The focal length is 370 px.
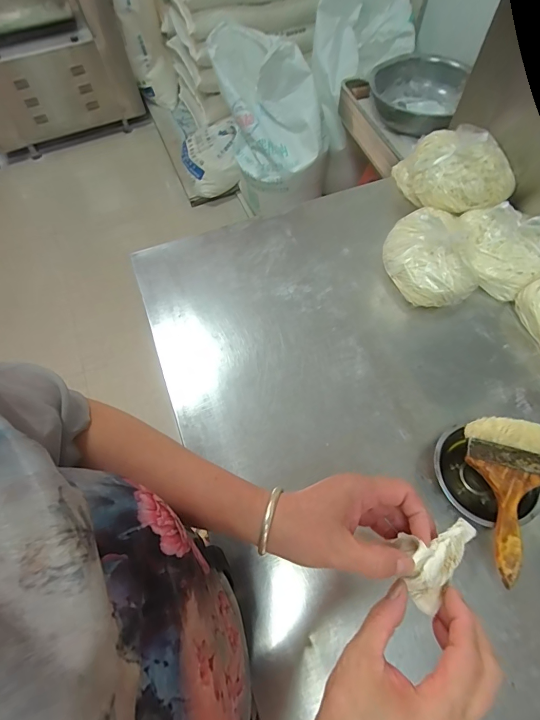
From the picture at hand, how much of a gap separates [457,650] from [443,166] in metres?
0.776

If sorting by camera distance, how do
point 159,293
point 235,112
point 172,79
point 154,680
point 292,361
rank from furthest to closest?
1. point 172,79
2. point 235,112
3. point 159,293
4. point 292,361
5. point 154,680

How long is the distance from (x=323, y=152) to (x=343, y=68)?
30.0 centimetres

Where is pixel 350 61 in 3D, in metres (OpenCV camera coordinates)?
(0.297, -1.096, 1.370)

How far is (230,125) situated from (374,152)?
0.711 meters

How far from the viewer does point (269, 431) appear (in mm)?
607

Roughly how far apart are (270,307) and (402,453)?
1.132 feet

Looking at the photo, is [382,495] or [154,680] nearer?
[154,680]

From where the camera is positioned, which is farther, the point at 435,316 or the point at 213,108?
the point at 213,108

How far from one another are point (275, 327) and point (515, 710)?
0.605 metres

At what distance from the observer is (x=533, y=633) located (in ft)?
1.562

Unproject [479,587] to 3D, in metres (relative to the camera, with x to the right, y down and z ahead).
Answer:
(0.280, 0.303, 0.498)

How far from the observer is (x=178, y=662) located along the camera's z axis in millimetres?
191

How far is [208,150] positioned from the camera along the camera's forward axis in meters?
1.817

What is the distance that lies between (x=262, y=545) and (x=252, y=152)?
1.499 m

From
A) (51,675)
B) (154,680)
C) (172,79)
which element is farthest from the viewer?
(172,79)

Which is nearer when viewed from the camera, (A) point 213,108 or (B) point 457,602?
(B) point 457,602

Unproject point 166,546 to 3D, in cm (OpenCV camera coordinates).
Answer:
(-6.3, 11.3, 22.6)

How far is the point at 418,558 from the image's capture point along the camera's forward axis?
0.269m

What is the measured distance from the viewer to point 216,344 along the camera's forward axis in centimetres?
67.0

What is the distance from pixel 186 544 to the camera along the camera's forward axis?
0.247 meters

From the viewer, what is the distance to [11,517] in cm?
15.1

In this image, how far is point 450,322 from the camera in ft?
2.243
